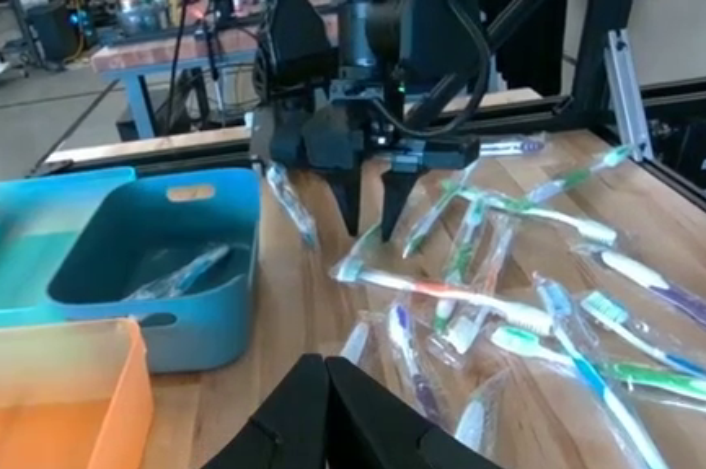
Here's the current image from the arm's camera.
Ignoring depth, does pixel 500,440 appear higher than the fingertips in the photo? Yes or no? No
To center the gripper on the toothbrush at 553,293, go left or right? right
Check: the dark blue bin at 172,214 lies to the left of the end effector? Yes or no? Yes
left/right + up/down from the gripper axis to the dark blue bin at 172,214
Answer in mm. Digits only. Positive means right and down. -114, 45
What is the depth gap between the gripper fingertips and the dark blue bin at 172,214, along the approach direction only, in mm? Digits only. 422
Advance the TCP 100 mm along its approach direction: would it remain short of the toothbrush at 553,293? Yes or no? Yes
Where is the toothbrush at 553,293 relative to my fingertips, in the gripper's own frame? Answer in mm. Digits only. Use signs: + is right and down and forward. 198, 77, 278
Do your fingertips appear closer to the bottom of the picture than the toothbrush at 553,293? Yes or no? Yes
